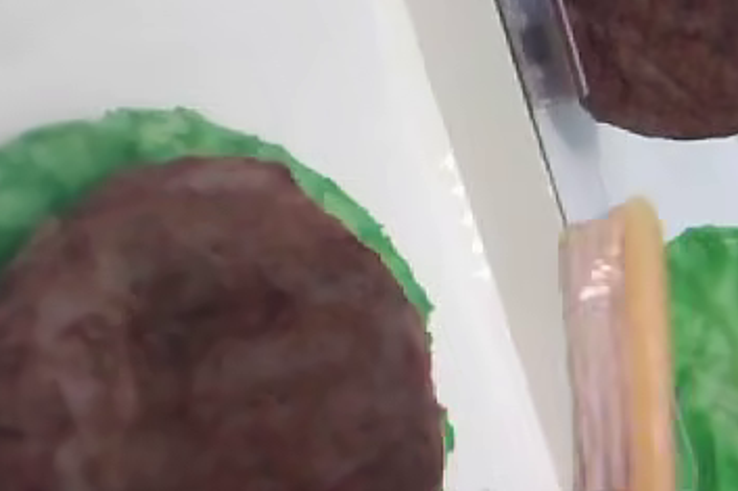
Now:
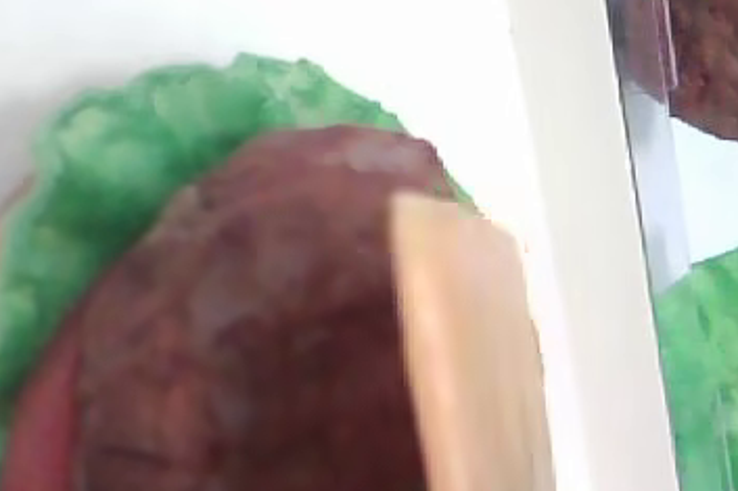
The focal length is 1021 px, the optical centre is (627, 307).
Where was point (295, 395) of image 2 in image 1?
[146, 379]
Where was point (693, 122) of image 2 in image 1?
[620, 124]
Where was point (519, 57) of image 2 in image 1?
[434, 84]
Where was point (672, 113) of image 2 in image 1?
[598, 119]
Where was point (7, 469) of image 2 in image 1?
out of view
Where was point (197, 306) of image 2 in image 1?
[45, 310]
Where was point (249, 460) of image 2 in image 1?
[99, 431]
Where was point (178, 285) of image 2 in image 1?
[30, 295]
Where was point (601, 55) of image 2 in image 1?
[505, 73]
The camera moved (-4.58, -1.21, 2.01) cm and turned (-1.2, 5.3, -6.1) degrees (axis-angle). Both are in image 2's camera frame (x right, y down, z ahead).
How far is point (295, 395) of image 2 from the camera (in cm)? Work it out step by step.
Same point in image 1: (146, 379)
Lens distortion: small
Without the rotation = (146, 379) rotated by (1.2, -5.3, 6.1) degrees = (21, 301)
Parallax in x = 21 - 295 = -274 px
Pixels from centre = 21 - 627 = -606 px
Depth = (focal length * move right - pixels from centre * move ahead) / parallax = (1021 * (-4.58) - (-606) * 2.01) / (-274) = (-4676.18 - (-1218.06)) / (-274) = -3458.12 / (-274) = 12.6 cm
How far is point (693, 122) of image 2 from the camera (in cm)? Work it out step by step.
Same point in image 1: (620, 124)
Lens distortion: small
Without the rotation = (620, 124) rotated by (1.2, -5.3, 6.1) degrees = (546, 96)
Parallax in x = 546 - 693 = -147 px
Pixels from centre = 546 - 627 = -81 px
Depth = (focal length * move right - pixels from centre * move ahead) / parallax = (1021 * (-4.58) - (-81) * 2.01) / (-147) = (-4676.18 - (-162.81)) / (-147) = -4513.37 / (-147) = 30.7 cm
